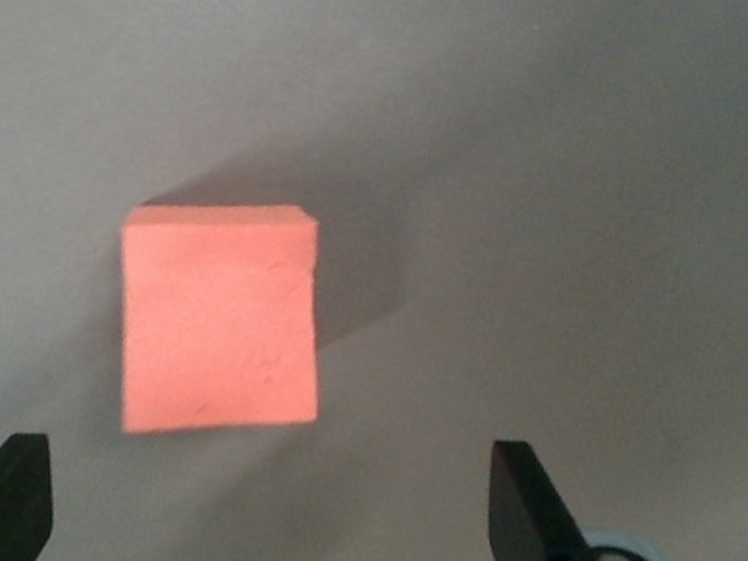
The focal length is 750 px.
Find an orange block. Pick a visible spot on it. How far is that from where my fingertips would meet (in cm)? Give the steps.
Where the fingertips would meet: pixel (271, 483), depth: about 16.4 cm
Orange block: pixel (220, 338), depth: about 22.2 cm
Forward = object depth - fingertip depth = 22.2 - 16.4 = 5.8 cm
Right of the fingertips: about -1.9 cm
Down from the fingertips: about -2.1 cm
Straight-line distance = sqrt(forward^2 + right^2 + down^2) = sqrt(5.8^2 + (-1.9)^2 + (-2.1)^2) = 6.5 cm
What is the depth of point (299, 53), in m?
0.275
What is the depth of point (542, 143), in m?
0.292
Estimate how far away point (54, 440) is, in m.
0.277
